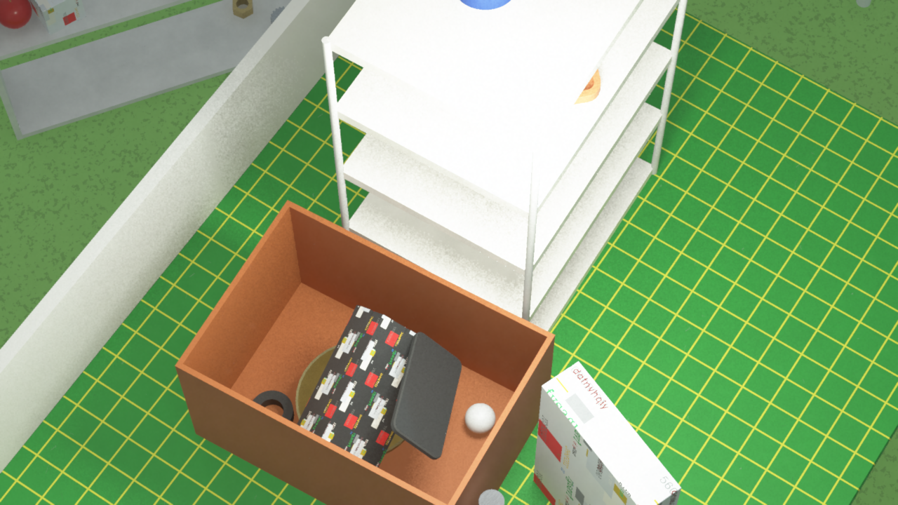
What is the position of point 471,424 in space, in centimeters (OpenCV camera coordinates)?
(2.9, 22.1, 263.3)

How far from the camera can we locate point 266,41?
2700 millimetres

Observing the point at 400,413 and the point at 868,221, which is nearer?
the point at 400,413

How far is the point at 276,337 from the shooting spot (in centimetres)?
272.4

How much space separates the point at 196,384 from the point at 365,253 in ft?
0.881

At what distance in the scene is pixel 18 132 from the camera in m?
3.877

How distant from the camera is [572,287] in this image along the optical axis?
2740 mm

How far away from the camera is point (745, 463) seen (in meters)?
2.643

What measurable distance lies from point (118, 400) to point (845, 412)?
3.115ft

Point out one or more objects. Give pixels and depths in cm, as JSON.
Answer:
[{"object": "box", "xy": [360, 386], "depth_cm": 249.9}, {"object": "ball", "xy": [480, 418], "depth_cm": 262.9}]

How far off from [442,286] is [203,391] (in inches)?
12.53

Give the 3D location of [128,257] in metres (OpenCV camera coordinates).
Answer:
(-0.414, 0.006, 2.642)

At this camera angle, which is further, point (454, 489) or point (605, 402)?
point (454, 489)

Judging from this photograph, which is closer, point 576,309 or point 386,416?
point 386,416

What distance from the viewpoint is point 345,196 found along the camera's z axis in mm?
2545

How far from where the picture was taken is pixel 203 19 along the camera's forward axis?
400.8 centimetres

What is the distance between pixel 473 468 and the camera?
2.408 m

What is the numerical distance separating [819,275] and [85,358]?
98.5 cm
